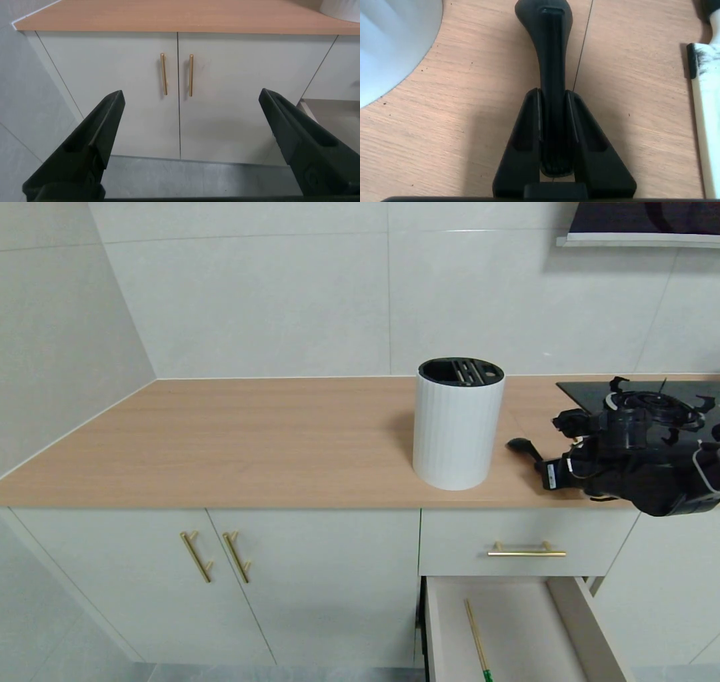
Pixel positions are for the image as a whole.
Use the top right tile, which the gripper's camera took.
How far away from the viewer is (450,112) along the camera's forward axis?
0.481 feet
